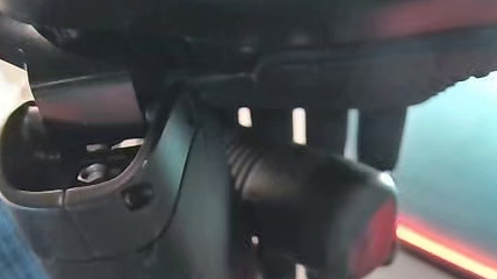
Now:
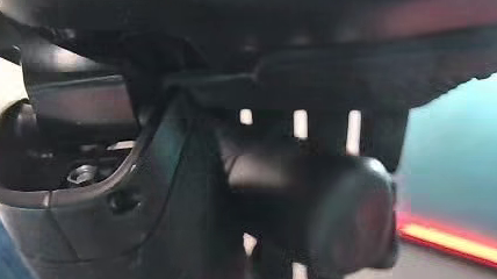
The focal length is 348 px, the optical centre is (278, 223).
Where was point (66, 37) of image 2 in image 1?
on the gripper
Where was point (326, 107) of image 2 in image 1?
on the gripper
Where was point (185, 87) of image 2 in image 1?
on the gripper
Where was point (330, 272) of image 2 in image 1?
on the gripper
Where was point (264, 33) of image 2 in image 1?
on the gripper
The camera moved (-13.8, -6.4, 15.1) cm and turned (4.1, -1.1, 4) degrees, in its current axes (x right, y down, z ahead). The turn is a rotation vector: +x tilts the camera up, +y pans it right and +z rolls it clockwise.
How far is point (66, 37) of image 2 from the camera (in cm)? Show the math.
In image 1: it moves with the camera, so can't triangulate
Depth ≈ 5.0 cm
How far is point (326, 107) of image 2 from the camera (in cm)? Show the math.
In image 1: it moves with the camera, so can't triangulate
Depth ≈ 6.7 cm
